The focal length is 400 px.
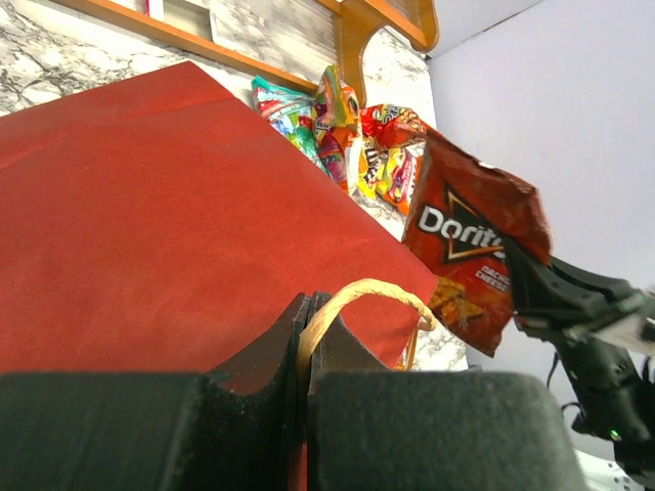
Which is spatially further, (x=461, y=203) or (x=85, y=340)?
(x=461, y=203)

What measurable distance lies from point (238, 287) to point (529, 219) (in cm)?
28.7

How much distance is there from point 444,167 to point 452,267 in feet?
0.365

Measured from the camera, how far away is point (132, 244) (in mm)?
205

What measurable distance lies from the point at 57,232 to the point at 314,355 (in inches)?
7.15

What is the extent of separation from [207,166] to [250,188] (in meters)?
0.032

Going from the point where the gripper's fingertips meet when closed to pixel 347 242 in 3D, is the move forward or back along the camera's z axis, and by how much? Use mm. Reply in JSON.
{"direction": "forward", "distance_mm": 99}

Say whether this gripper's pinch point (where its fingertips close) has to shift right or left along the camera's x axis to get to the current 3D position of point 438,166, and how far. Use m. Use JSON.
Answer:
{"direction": "right", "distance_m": 0.113}

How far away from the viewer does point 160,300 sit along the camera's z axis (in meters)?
0.189

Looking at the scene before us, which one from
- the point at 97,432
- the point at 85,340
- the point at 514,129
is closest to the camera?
the point at 97,432

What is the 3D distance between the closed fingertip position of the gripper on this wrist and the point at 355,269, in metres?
0.088

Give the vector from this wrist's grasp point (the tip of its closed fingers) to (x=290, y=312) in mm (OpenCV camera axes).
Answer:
(-5, 0, -30)

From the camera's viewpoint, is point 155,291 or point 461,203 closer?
point 155,291

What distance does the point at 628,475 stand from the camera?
0.380 metres

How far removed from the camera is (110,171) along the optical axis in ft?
0.769

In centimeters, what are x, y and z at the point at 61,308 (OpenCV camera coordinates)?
(-12.1, 2.6, 17.9)

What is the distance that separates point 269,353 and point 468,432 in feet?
0.208

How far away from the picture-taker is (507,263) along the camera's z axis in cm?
40.1

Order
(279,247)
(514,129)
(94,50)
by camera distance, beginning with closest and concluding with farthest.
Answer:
(279,247) < (94,50) < (514,129)

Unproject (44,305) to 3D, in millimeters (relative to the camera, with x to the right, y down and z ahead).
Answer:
(-129, 24, 178)

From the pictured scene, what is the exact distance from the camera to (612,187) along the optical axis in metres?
0.735

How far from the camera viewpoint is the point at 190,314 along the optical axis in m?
0.187

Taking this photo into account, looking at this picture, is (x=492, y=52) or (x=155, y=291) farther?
(x=492, y=52)

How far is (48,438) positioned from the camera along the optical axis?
0.030m

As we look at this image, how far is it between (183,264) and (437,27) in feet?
1.725

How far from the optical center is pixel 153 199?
8.88 inches

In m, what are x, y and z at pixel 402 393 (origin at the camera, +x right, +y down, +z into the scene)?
(0.006, 0.011, 0.032)
